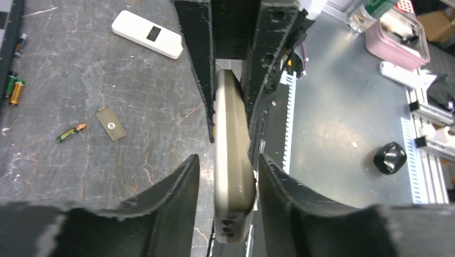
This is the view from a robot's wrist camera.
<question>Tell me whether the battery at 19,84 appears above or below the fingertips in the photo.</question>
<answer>above</answer>
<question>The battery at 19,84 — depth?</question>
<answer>0.349 m</answer>
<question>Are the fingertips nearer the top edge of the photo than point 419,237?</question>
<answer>yes</answer>
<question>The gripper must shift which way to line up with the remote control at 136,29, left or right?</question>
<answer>left</answer>
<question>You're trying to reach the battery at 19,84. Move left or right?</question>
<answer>left</answer>
